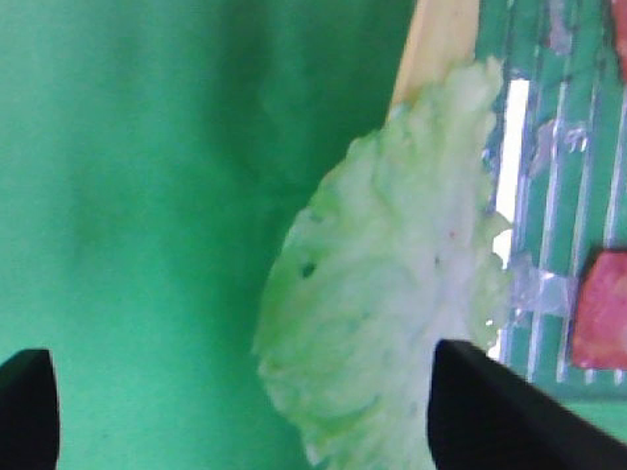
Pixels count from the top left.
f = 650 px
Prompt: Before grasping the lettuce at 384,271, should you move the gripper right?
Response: Yes.

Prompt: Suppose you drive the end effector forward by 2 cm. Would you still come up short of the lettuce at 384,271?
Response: Yes.

